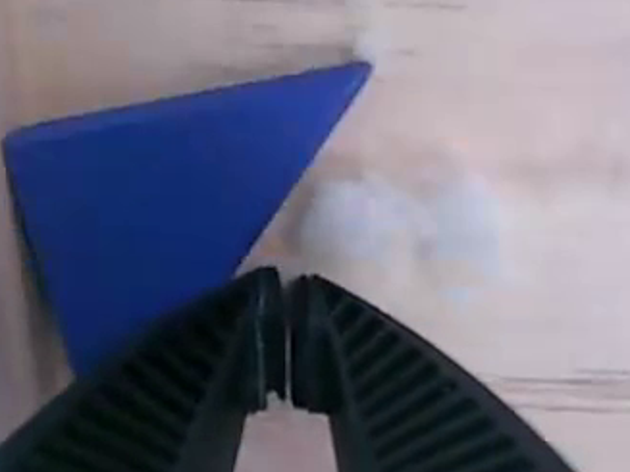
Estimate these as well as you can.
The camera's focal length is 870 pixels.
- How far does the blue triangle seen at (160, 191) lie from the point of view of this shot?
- ~11.9 cm
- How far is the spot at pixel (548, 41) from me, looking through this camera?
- ~10.9 cm
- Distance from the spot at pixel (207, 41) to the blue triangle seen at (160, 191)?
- ~2.1 cm
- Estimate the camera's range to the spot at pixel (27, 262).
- ~12.6 cm
